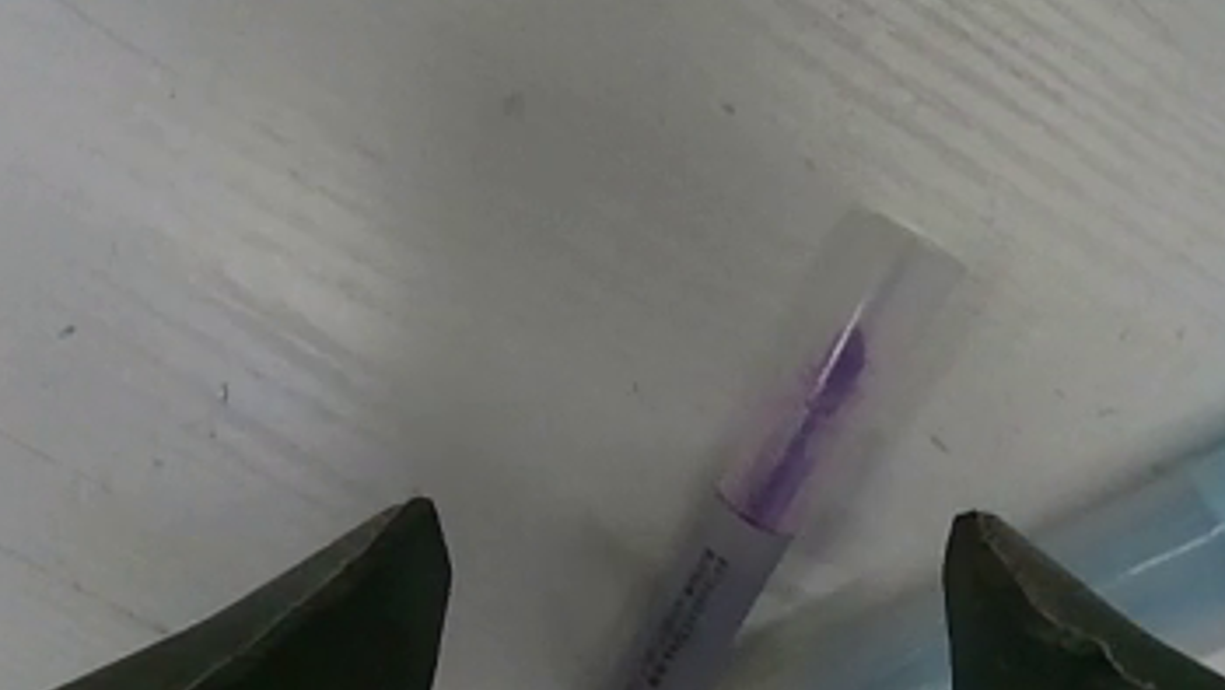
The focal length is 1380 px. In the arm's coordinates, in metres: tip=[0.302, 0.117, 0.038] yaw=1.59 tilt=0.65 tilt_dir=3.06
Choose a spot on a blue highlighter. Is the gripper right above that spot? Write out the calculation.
Blue highlighter: at (1170, 579)
Spot straight below the gripper: (685, 476)
Offset right in the picture ≈ 0.059 m
Offset up in the picture ≈ -0.010 m
Picture right, in the arm's axes = (cos(yaw), sin(yaw)) = (cos(1.59), sin(1.59)) = (-0.019, 1.000)
Picture up, in the arm's axes = (-sin(yaw), cos(yaw)) = (-1.000, -0.019)
Move = offset right · picture right + offset up · picture up = 0.059 · (-0.019, 1.000) + (-0.010) · (-1.000, -0.019) = (0.009, 0.059) m
New position = tip + move = (0.302, 0.117) + (0.009, 0.059) = (0.311, 0.176) m
Length of the move = √(0.009² + 0.059²) = 0.060 m
Lined up (within 0.02 m)? 0.060 ≥ 0.02, so no
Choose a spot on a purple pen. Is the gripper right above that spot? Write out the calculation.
Purple pen: at (680, 642)
Spot straight below the gripper: (685, 476)
Offset right in the picture ≈ -0.001 m
Offset up in the picture ≈ -0.020 m
Picture right, in the arm's axes = (cos(yaw), sin(yaw)) = (cos(1.59), sin(1.59)) = (-0.019, 1.000)
Picture up, in the arm's axes = (-sin(yaw), cos(yaw)) = (-1.000, -0.019)
Move = offset right · picture right + offset up · picture up = -0.001 · (-0.019, 1.000) + (-0.020) · (-1.000, -0.019) = (0.020, -0.001) m
New position = tip + move = (0.302, 0.117) + (0.020, -0.001) = (0.322, 0.116) m
Length of the move = √(0.020² + (-0.001)²) = 0.02002 m
Lined up (within 0.02 m)? 0.02002 ≥ 0.02, so no
